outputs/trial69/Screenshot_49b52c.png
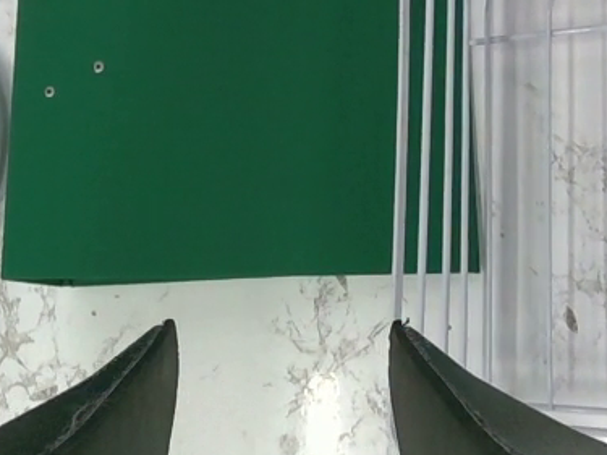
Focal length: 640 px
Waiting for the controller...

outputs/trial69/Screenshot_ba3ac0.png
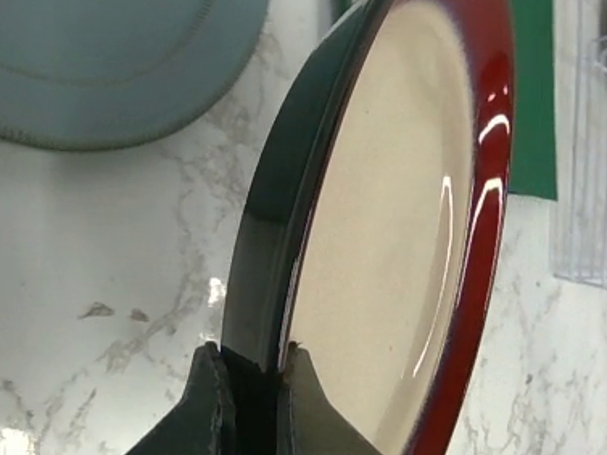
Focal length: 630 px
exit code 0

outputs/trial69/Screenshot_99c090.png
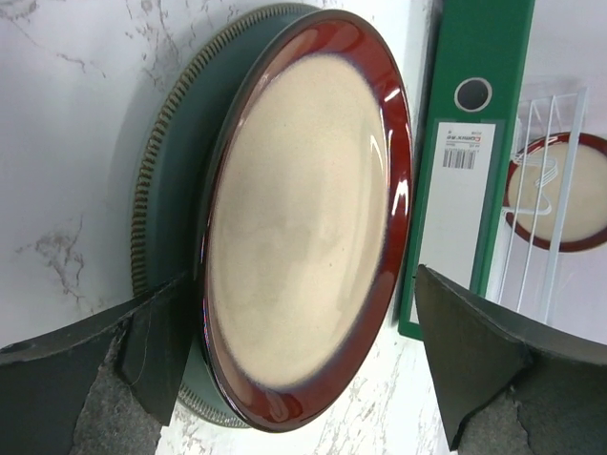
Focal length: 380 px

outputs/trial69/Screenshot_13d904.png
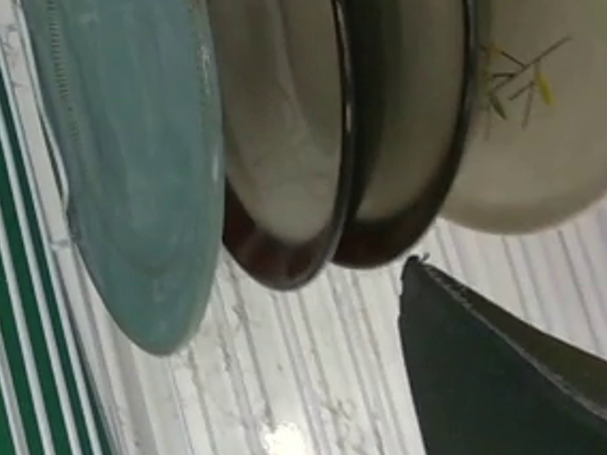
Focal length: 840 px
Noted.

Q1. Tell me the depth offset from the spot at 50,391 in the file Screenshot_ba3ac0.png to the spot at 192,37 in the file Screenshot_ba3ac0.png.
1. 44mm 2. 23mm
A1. 1

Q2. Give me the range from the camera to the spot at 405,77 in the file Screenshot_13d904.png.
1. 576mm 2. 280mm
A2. 2

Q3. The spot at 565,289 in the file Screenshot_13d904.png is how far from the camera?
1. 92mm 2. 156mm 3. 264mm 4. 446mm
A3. 4

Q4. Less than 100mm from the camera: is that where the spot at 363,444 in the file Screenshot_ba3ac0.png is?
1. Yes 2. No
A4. 1

